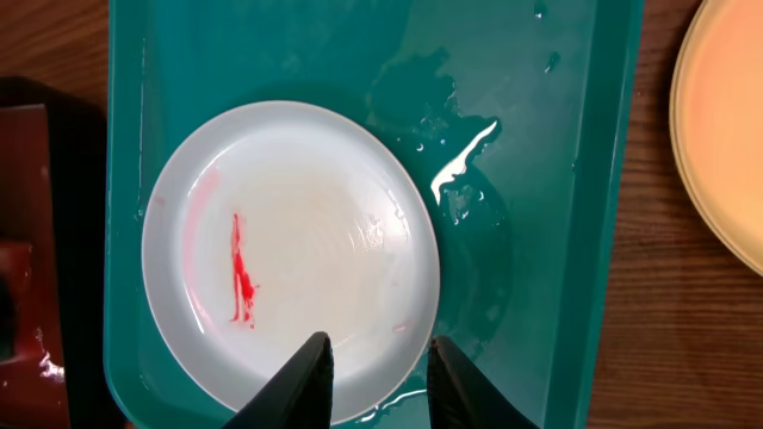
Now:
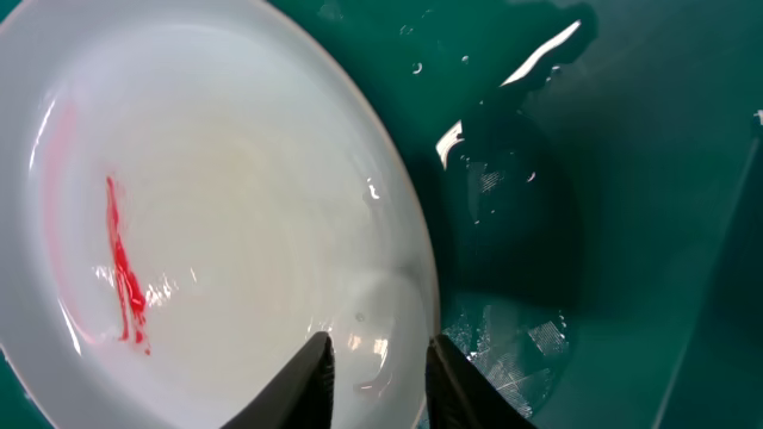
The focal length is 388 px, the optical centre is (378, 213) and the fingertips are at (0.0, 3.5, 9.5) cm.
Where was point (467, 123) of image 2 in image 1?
[446, 172]
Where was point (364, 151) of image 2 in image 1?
[394, 189]
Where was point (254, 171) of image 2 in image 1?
[331, 203]
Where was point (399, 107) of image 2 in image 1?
[412, 166]
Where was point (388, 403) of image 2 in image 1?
[411, 336]
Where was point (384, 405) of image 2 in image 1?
[409, 338]
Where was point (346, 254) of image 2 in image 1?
[385, 248]
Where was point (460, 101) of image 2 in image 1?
[442, 161]
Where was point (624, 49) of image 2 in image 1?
[515, 135]
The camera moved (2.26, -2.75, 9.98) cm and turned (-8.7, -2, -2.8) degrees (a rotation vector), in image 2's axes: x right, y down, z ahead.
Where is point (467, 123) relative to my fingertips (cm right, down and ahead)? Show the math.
Same point in image 1: (446, 172)
Lens distortion: small
Corrected for the turn = (446, 172) rotated by (8.7, 2, 2.8) degrees = (466, 114)
Disparity in y = 114 - 123 = -9 px, too small to triangulate
Depth: about 10.8 cm
Right of the camera = (x - centre x) * depth / focal length = (467 - 378) * 10.8 / 388 = 2.5 cm
Down from the camera = (y - centre y) * depth / focal length = (123 - 213) * 10.8 / 388 = -2.5 cm
Offset = (right, down, depth) - fingertips = (2.5, -2.5, 10.8) - (0.0, 3.5, 9.5) = (2.5, -6.0, 1.3) cm
Would the fingertips close on that exact spot? no
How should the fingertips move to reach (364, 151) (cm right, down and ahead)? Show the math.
Same point in image 1: (394, 189)
Lens distortion: small
Corrected for the turn = (394, 189) rotated by (8.7, 2, 2.8) degrees = (411, 130)
Disparity in x = 411 - 364 = 47 px
Pixels from centre = 411 - 378 = 33 px
Depth = (focal length * move right - pixels from centre * move ahead) / disparity = (388 * 2.26 - 33 * 9.98) / 47 = (876.88 - 329.34) / 47 = 547.54 / 47 = 11.6 cm
Right of the camera = (x - centre x) * depth / focal length = (364 - 378) * 11.6 / 388 = -0.4 cm
Down from the camera = (y - centre y) * depth / focal length = (151 - 213) * 11.6 / 388 = -1.9 cm
Offset = (right, down, depth) - fingertips = (-0.4, -1.9, 11.6) - (0.0, 3.5, 9.5) = (-0.4, -5.4, 2.1) cm
Would the fingertips close on that exact spot? no
